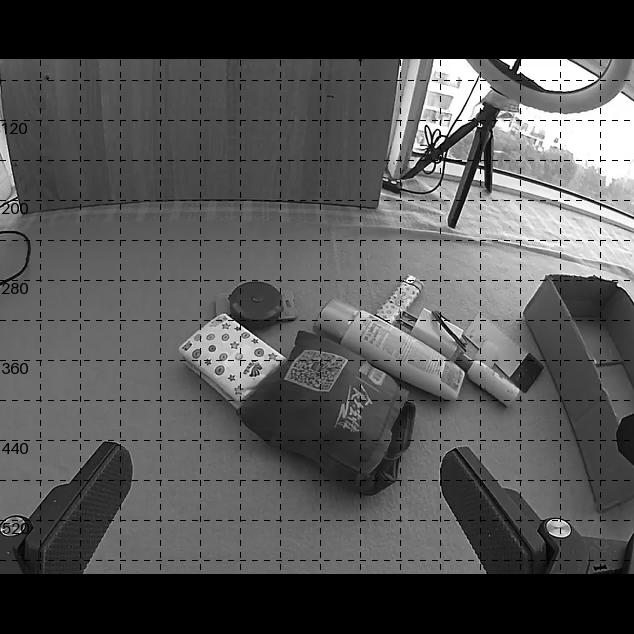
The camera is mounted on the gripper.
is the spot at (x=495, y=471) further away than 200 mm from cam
yes
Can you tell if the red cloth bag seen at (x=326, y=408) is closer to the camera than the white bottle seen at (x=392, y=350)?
yes
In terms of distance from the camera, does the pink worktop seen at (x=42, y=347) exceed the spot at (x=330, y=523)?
yes
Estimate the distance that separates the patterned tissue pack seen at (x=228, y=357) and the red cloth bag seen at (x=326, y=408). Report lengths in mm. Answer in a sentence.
From the patterned tissue pack seen at (x=228, y=357) to the red cloth bag seen at (x=326, y=408) it is 91 mm.
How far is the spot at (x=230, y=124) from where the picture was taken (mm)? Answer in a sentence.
From where the picture was taken, the spot at (x=230, y=124) is about 419 mm away.
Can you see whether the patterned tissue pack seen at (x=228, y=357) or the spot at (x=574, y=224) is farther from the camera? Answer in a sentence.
For the patterned tissue pack seen at (x=228, y=357) versus the spot at (x=574, y=224), the deeper object is the spot at (x=574, y=224).
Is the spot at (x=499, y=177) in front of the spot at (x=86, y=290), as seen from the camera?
no
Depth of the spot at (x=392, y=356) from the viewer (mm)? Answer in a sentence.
The distance between the camera and the spot at (x=392, y=356) comes out to 313 mm.
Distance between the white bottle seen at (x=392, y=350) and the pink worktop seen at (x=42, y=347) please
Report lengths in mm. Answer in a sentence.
Between the white bottle seen at (x=392, y=350) and the pink worktop seen at (x=42, y=347), the distance is 335 mm.
